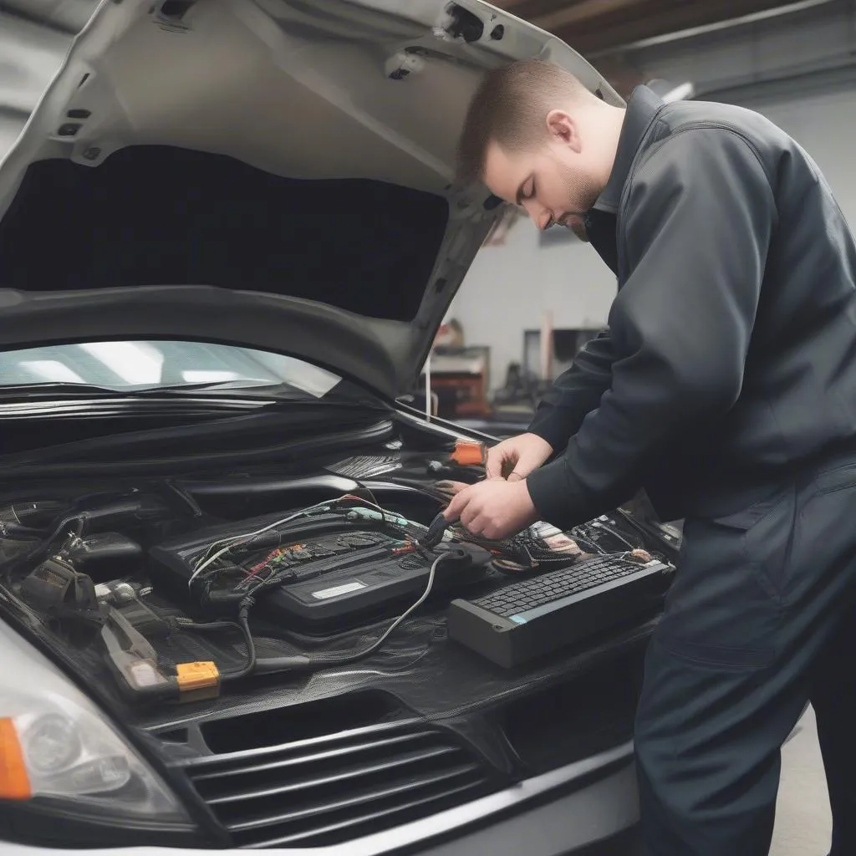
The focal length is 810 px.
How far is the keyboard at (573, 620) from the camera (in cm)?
116.5
